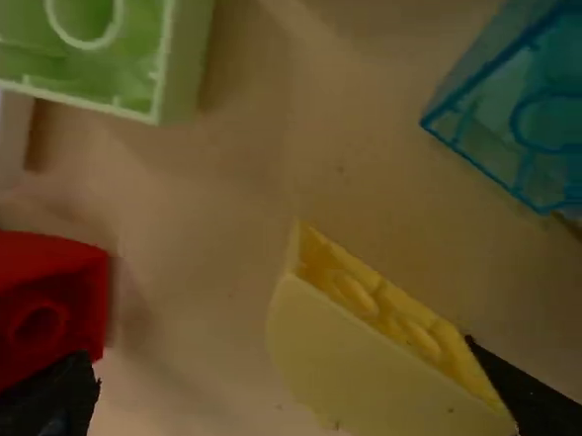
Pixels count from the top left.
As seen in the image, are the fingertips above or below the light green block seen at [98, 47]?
below
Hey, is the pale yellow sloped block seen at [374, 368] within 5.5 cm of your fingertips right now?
yep
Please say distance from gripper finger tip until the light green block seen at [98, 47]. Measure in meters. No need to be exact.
0.08 m
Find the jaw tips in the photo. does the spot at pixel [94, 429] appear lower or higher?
lower
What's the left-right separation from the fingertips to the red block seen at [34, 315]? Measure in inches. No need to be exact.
left 2 in
